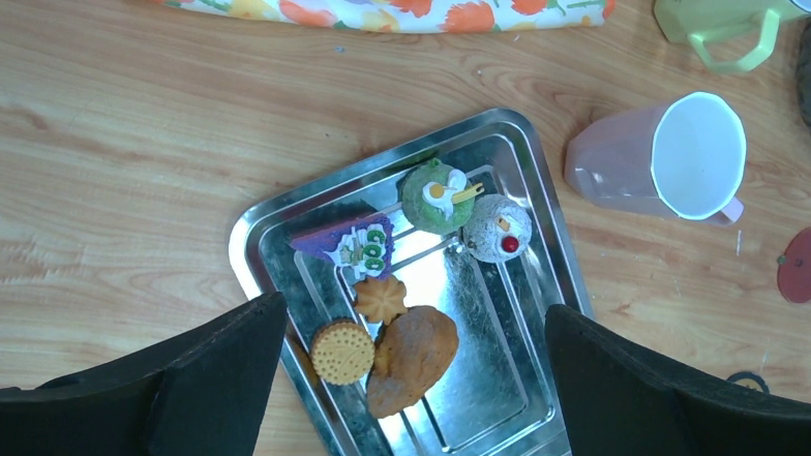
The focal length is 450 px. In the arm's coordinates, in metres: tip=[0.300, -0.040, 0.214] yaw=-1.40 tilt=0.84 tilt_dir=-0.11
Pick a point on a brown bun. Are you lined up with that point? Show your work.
Brown bun: pixel (412, 357)
Going straight down, the gripper lands at: (345, 261)
Offset right in the picture ≈ 0.055 m
Offset up in the picture ≈ -0.076 m
Picture right, in the arm's axes = (cos(yaw), sin(yaw)) = (cos(-1.40), sin(-1.40)) = (0.170, -0.985)
Picture up, in the arm's axes = (-sin(yaw), cos(yaw)) = (0.985, 0.170)
Move = offset right * picture right + offset up * picture up = 0.055 * (0.170, -0.985) + (-0.076) * (0.985, 0.170) = (-0.066, -0.067) m
Target = tip + move = (0.300, -0.040) + (-0.066, -0.067) = (0.234, -0.107) m
Distance to move = sqrt((-0.066)^2 + (-0.067)^2) = 0.094 m
Lined up (within 0.02 m)? 0.094 >= 0.02, so no
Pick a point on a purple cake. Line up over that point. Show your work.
Purple cake: pixel (348, 244)
Going straight down, the gripper lands at: (345, 261)
Offset right in the picture ≈ 0.002 m
Offset up in the picture ≈ 0.012 m
Picture right, in the arm's axes = (cos(yaw), sin(yaw)) = (cos(-1.40), sin(-1.40)) = (0.170, -0.985)
Picture up, in the arm's axes = (-sin(yaw), cos(yaw)) = (0.985, 0.170)
Move = offset right * picture right + offset up * picture up = 0.002 * (0.170, -0.985) + 0.012 * (0.985, 0.170) = (0.012, 0.000) m
Target = tip + move = (0.300, -0.040) + (0.012, 0.000) = (0.312, -0.040) m
Distance to move = sqrt(0.012^2 + 0.000^2) = 0.012 m
Lined up to begin with (within 0.02 m)? 0.012 < 0.02, so yes
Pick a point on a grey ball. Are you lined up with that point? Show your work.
Grey ball: pixel (498, 228)
Going straight down, the gripper lands at: (345, 261)
Offset right in the picture ≈ 0.117 m
Offset up in the picture ≈ 0.024 m
Picture right, in the arm's axes = (cos(yaw), sin(yaw)) = (cos(-1.40), sin(-1.40)) = (0.170, -0.985)
Picture up, in the arm's axes = (-sin(yaw), cos(yaw)) = (0.985, 0.170)
Move = offset right * picture right + offset up * picture up = 0.117 * (0.170, -0.985) + 0.024 * (0.985, 0.170) = (0.044, -0.111) m
Target = tip + move = (0.300, -0.040) + (0.044, -0.111) = (0.344, -0.151) m
Distance to move = sqrt(0.044^2 + (-0.111)^2) = 0.119 m
Lined up (within 0.02 m)? 0.119 >= 0.02, so no
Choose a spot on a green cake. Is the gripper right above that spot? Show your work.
Green cake: pixel (437, 198)
Going straight down, the gripper lands at: (345, 261)
Offset right in the picture ≈ 0.066 m
Offset up in the picture ≈ 0.045 m
Picture right, in the arm's axes = (cos(yaw), sin(yaw)) = (cos(-1.40), sin(-1.40)) = (0.170, -0.985)
Picture up, in the arm's axes = (-sin(yaw), cos(yaw)) = (0.985, 0.170)
Move = offset right * picture right + offset up * picture up = 0.066 * (0.170, -0.985) + 0.045 * (0.985, 0.170) = (0.056, -0.057) m
Target = tip + move = (0.300, -0.040) + (0.056, -0.057) = (0.356, -0.097) m
Distance to move = sqrt(0.056^2 + (-0.057)^2) = 0.080 m
Lined up (within 0.02 m)? 0.080 >= 0.02, so no
